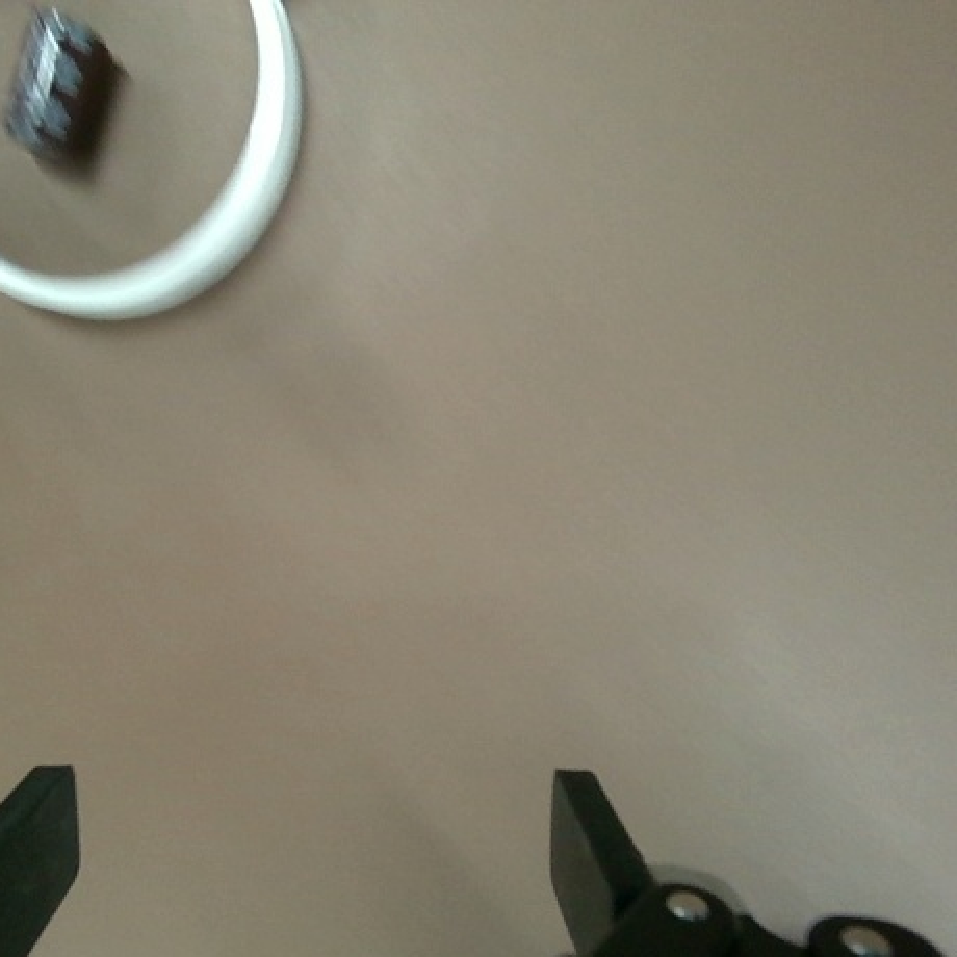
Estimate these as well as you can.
### how much left or right till im lined up with the dark cylindrical electrolytic capacitor
Round it. Tell me briefly.
Looks like 0.10 m to the left.

### Ignoring left-right and up-down, how far ahead of the fingers along the approach axis is the dark cylindrical electrolytic capacitor? Round it. Tell me briefly.
Roughly 0.16 m ahead of the tips.

### To aim straight at the dark cylindrical electrolytic capacitor, how far up or down in the gripper's frame should the gripper travel? Round it. Tell me briefly.
Estimate: 0.21 m up.

